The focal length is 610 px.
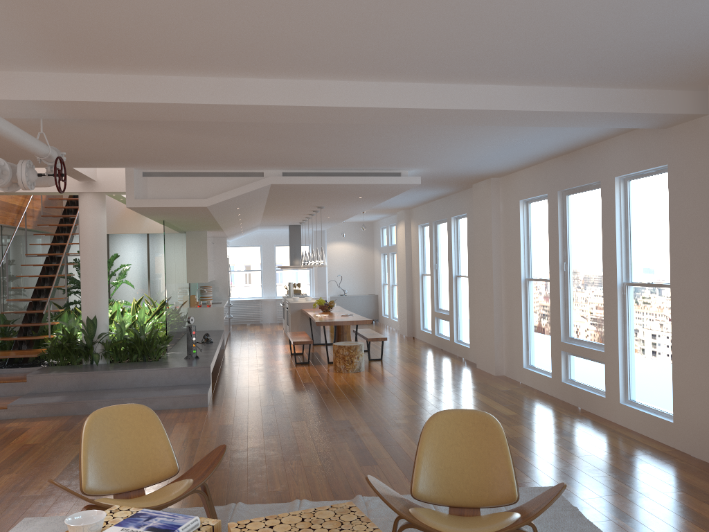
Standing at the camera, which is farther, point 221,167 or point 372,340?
point 372,340

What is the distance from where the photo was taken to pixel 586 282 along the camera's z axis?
254 inches

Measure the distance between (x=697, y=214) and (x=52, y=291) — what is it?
847 cm

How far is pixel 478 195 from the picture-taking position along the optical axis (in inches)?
349

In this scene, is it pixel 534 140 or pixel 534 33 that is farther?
pixel 534 140

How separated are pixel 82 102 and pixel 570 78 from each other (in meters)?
3.19

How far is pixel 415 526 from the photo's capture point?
2900 millimetres

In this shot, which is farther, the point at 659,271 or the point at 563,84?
the point at 659,271

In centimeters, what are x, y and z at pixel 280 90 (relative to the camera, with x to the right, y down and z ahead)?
(-49, -115, 403)

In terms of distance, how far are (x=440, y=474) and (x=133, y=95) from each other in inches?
115

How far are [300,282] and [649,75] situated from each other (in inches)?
537

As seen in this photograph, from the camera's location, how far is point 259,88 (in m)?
4.01

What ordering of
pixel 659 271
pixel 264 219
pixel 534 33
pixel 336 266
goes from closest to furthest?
pixel 534 33 → pixel 659 271 → pixel 264 219 → pixel 336 266

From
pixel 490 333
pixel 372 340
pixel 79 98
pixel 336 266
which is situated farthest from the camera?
pixel 336 266

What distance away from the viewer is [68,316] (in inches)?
383

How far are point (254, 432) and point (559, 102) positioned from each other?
12.9 ft

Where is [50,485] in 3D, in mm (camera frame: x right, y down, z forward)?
(-2237, 1611, 4514)

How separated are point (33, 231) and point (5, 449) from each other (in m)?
6.03

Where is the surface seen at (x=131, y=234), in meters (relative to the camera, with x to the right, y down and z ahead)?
(-4.41, -0.62, 12.12)

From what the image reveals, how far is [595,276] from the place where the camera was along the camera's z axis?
20.6 feet

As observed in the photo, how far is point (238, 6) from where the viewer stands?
2.89 metres

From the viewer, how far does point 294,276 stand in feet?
56.4

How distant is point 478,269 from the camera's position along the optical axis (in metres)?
8.91
